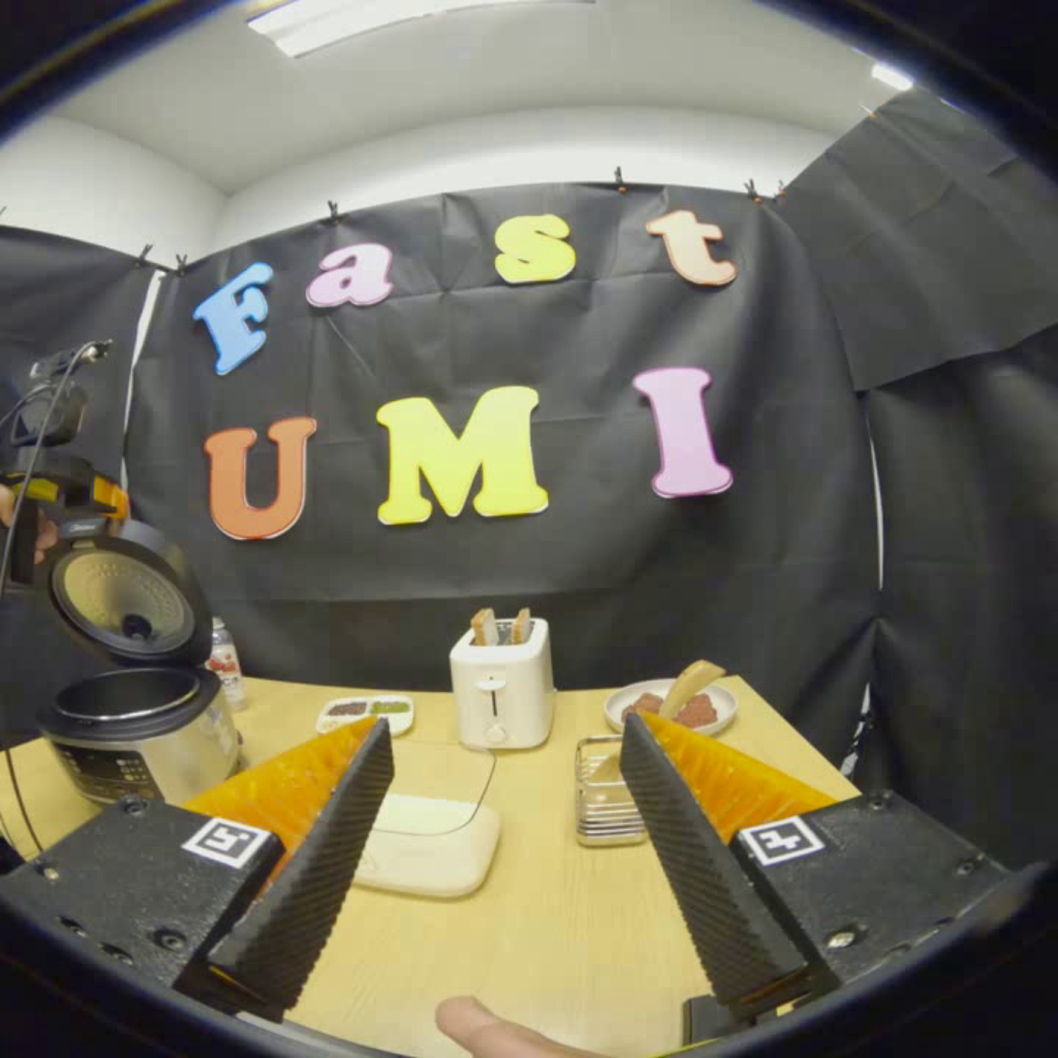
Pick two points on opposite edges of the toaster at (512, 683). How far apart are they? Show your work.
Physical span ≈ 13.2 cm
Endpoints: (452, 689), (552, 680)
Span in the image = sqrt((552 - 452)^2 + (689 - 680)^2) = 100 px
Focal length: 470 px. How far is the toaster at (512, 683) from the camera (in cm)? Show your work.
Depth = focal length * physical span / span in the image = 470 * 13.2 / 100 = 62.0 cm
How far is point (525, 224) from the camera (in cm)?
95.0
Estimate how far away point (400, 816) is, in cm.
43.1
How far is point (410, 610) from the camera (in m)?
0.953
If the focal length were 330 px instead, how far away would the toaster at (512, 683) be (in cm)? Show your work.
Depth = focal length * physical span / span in the image = 330 * 13.2 / 100 = 43.6 cm
